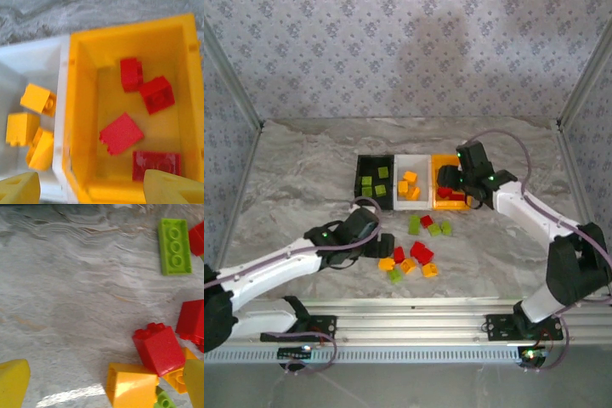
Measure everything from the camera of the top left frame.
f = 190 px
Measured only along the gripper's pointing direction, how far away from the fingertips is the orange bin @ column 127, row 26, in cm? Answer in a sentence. In the pointing direction, the distance still to close between the jaws and the orange bin @ column 127, row 26 is 13.2 cm.
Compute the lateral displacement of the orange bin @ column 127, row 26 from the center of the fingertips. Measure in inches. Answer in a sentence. In the left-right direction, the orange bin @ column 127, row 26 is displaced from the claw by 1.5 in to the right.
